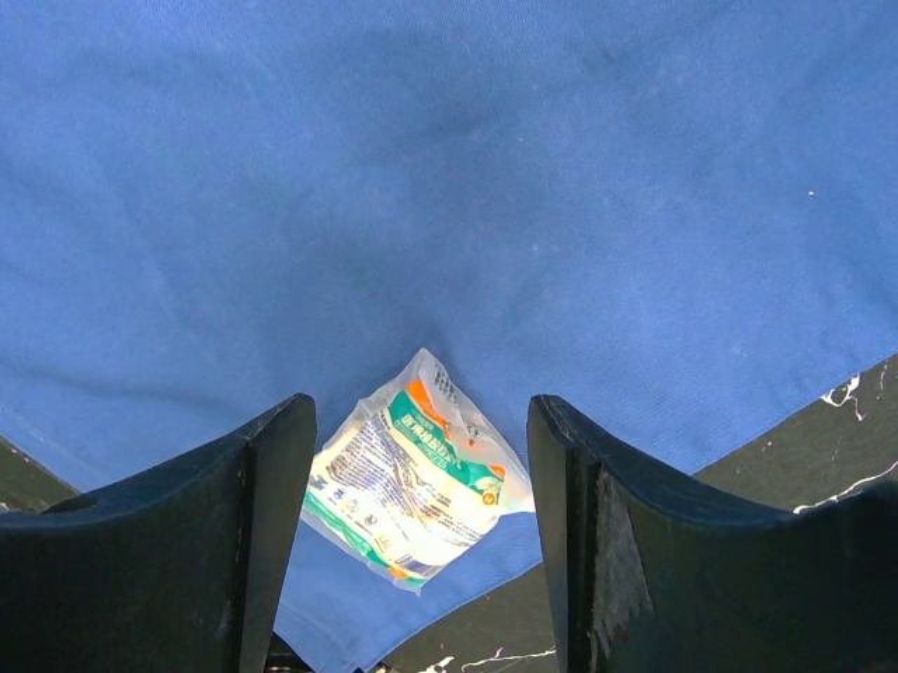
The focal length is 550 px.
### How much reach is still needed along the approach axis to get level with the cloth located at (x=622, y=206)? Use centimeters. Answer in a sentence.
It's 7.6 cm.

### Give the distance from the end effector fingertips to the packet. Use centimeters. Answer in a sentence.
The fingertips are 8.6 cm from the packet.

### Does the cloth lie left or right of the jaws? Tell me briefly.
Should be right.

